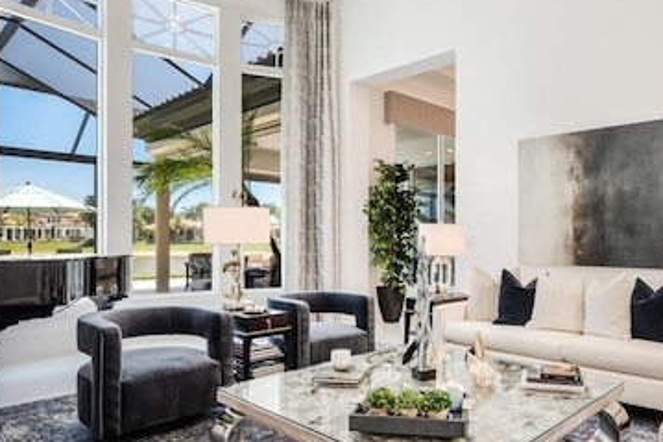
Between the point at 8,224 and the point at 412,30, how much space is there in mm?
4338

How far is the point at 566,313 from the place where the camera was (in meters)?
3.72

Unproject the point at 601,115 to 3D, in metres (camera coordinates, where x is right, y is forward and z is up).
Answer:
(2.24, 4.03, 0.87)

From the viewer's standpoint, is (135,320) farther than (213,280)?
No

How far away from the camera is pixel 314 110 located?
6.55 metres

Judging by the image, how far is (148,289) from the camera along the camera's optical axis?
6.07 meters

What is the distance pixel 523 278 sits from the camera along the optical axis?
14.6ft

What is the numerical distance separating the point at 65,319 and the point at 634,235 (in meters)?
5.14

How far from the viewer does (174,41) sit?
6299 millimetres

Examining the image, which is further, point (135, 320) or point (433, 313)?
point (433, 313)

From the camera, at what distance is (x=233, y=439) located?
8.25 ft

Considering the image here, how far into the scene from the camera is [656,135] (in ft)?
12.0

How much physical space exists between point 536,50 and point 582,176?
1260 mm

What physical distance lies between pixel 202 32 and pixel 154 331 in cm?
404

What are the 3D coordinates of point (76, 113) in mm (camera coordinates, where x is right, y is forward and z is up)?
(-2452, 5732, 1041)

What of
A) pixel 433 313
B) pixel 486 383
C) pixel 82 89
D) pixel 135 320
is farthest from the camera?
pixel 82 89

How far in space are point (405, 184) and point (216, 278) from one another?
258cm

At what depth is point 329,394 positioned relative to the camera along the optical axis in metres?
2.46

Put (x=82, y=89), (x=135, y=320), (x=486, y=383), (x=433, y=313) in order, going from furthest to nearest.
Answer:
(x=82, y=89) > (x=433, y=313) > (x=135, y=320) > (x=486, y=383)

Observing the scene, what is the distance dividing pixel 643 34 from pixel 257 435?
13.1 ft

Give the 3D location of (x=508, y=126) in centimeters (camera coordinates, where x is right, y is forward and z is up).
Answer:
(169, 474, 88)

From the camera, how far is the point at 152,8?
6.21 meters

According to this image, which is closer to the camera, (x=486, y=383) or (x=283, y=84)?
(x=486, y=383)
